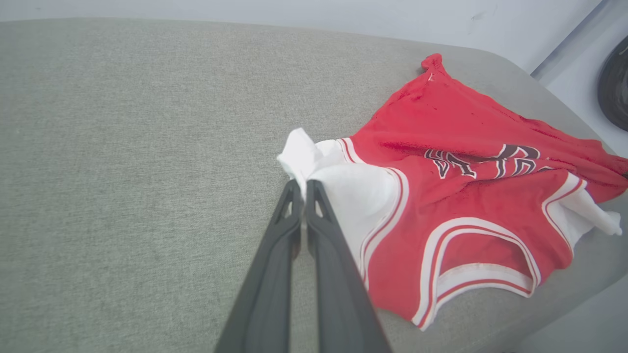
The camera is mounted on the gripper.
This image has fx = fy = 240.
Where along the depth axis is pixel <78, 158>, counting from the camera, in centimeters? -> About 18.7 centimetres
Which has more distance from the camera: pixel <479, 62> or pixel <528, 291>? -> Pixel <479, 62>
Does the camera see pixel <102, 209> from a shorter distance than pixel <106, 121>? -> Yep
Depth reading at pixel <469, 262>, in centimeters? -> About 21.5 centimetres
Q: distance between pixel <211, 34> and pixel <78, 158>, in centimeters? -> About 25.0 centimetres
